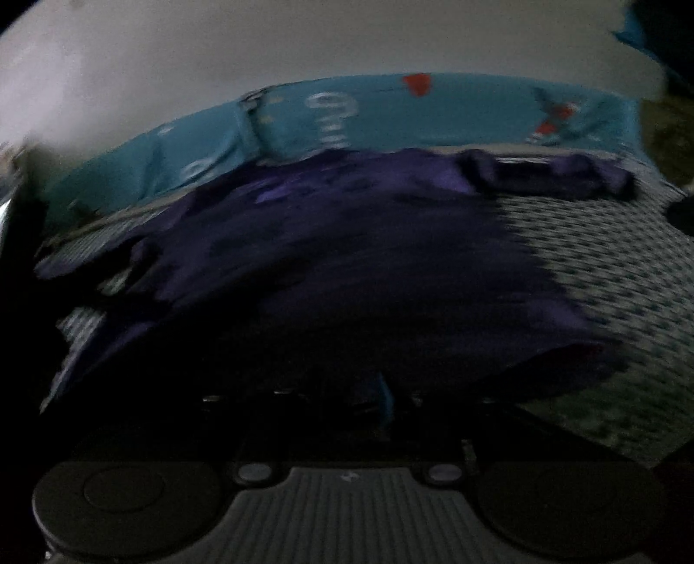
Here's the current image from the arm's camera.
- Is the surface at (x=501, y=179) farther from the camera than the surface at (x=197, y=115), or is it the other way around? Answer in JSON.
- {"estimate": "surface at (x=197, y=115)"}
- Report the depth value at the surface at (x=165, y=233). Use millimeters. Answer in JSON.
- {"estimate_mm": 415}
- how far away is the surface at (x=331, y=160) from the surface at (x=165, y=233)
Use millimeters. Answer in JSON.
- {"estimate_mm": 288}
- What's the z-distance of the surface at (x=341, y=361) from the camera in millimeters? Answer in JSON.
- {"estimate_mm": 211}
- How far does the surface at (x=331, y=160) lie from the point of view of this shot in millimeters? Answer in JSON.
- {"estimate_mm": 502}
- Figure out the depth difference between the surface at (x=264, y=183) and the closer surface at (x=347, y=315)
Use millimeters. Answer in JSON.
- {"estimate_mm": 235}
- Give the 3D distance separating the surface at (x=341, y=361) and the surface at (x=501, y=179). Use millimeters. Answer in JSON.
- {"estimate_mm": 322}
